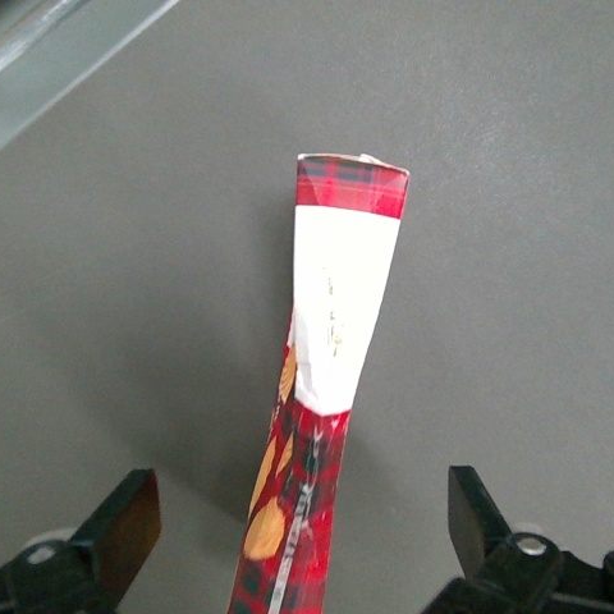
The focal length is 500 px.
Operator: What move do the gripper fingers need, in their own frame, to reach the box seen at (x=339, y=294)?
Robot: right 0.5 in, up 2.2 in and forward 0.8 in
